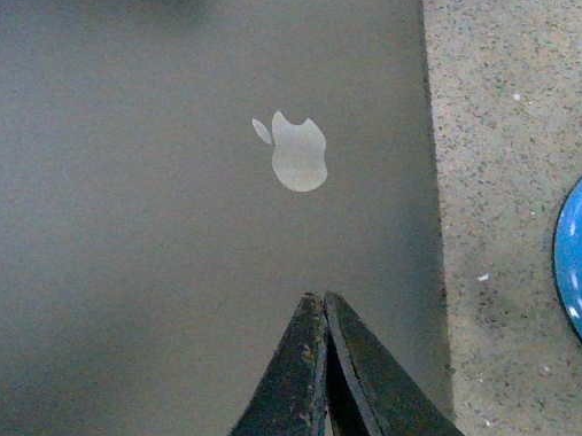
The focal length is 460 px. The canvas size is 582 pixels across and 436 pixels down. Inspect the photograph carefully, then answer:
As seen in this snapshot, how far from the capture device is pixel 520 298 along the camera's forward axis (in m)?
0.25

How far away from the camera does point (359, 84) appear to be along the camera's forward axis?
26.1cm

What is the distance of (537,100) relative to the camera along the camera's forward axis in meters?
0.27

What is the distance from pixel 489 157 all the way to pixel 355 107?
81 millimetres

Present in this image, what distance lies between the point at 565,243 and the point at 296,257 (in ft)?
0.47

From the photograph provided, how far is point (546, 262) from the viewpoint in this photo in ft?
0.82

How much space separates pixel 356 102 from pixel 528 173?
0.10 m

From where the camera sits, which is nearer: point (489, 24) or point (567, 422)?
point (567, 422)

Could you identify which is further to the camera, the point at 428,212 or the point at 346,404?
the point at 428,212

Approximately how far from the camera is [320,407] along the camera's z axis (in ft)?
0.23

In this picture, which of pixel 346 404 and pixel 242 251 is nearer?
pixel 346 404

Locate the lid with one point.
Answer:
[133,152]

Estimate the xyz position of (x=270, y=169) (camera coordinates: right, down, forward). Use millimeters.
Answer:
(-11, -26, 240)

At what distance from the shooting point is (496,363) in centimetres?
23.9

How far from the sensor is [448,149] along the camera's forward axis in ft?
0.86

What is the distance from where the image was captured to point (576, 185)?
0.26m

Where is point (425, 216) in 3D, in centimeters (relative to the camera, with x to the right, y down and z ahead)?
(7.2, -0.1, 24.9)

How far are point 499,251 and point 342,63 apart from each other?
13.6 cm
